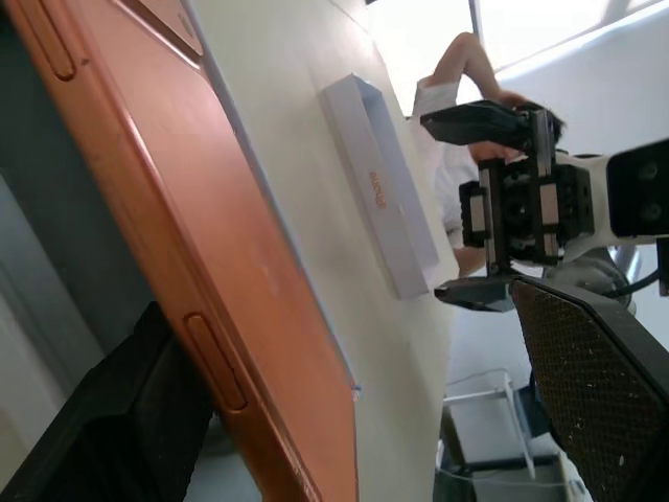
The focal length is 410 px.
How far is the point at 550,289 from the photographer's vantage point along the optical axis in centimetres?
8.6

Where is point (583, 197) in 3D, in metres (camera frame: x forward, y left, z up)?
(0.206, -0.126, 0.028)

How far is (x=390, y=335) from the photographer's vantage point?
12.79 inches

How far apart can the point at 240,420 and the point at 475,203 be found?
0.639 ft

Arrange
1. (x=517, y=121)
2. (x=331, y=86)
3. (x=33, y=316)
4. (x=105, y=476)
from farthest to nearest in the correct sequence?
(x=331, y=86) → (x=517, y=121) → (x=33, y=316) → (x=105, y=476)

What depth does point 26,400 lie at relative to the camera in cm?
7.5

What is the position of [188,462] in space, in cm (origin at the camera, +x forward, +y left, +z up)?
(6.5, 2.3, -3.4)

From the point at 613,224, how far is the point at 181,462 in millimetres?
217

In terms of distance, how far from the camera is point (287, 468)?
0.069 meters

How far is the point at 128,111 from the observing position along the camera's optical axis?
0.061 meters

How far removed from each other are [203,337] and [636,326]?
2.78 inches

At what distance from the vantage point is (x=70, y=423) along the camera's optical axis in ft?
0.185

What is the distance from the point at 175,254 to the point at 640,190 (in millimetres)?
208

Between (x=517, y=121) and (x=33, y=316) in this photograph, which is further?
(x=517, y=121)

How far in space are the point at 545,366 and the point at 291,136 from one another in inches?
8.91

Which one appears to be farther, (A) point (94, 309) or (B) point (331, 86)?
(B) point (331, 86)

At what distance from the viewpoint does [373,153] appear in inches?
14.27

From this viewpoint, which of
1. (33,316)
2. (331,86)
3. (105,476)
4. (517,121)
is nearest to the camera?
(105,476)

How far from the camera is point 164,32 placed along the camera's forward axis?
10.7cm

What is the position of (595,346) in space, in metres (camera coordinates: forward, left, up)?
(0.068, -0.044, -0.016)

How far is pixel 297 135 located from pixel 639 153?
0.645 feet

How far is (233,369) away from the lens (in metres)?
0.066

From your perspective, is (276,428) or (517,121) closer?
(276,428)
